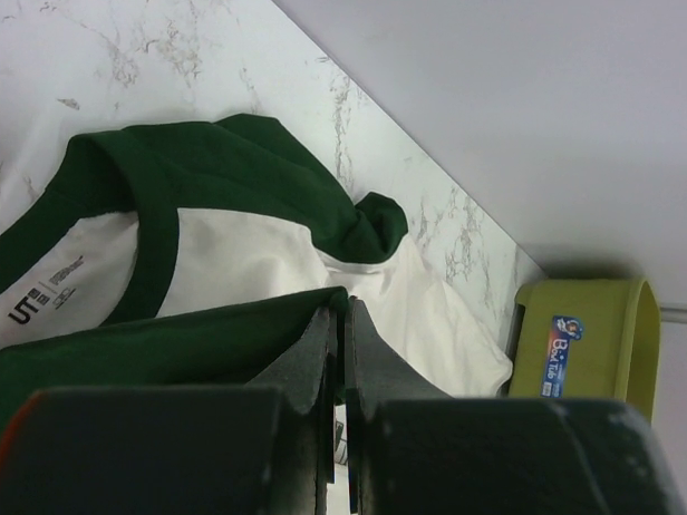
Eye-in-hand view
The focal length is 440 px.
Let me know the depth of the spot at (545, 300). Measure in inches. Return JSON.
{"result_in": 26.0}
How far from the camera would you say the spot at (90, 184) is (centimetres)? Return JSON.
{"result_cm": 27.3}
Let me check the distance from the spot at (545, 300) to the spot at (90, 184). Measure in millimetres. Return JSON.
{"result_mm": 617}
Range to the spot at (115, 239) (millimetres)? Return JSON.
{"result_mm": 289}
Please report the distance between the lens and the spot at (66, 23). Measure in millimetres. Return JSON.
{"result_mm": 268}
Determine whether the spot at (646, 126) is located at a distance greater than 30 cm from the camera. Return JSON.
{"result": true}
